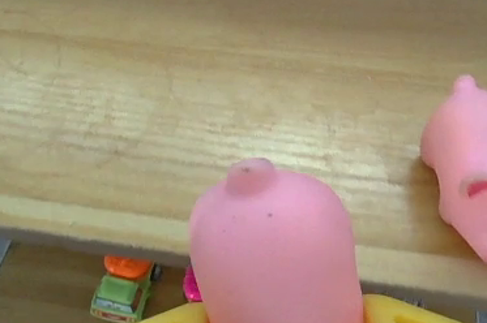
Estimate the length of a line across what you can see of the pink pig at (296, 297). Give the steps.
True size ≈ 2.6 cm
Endpoints: (204, 303), (360, 294)
Size in the image = √((360 − 204)² + (303 − 294)²) = 156 px
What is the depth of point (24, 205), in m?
0.147
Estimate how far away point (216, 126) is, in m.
0.163
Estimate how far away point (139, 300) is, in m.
0.286
